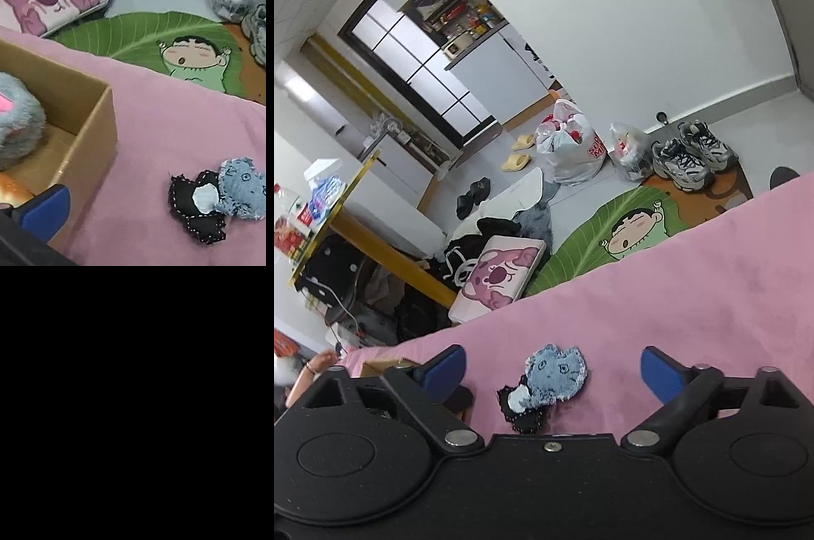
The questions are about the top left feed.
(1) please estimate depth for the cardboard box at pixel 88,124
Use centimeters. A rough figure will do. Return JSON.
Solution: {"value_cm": 21}
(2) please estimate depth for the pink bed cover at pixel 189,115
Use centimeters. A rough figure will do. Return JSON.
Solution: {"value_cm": 34}
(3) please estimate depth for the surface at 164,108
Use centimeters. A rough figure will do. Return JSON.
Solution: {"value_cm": 34}
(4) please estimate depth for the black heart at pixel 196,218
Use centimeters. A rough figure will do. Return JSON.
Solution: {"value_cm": 28}
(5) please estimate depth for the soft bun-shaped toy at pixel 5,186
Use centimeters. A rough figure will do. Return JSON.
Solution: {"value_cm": 23}
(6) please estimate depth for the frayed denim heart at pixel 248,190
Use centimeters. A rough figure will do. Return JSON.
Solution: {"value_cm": 28}
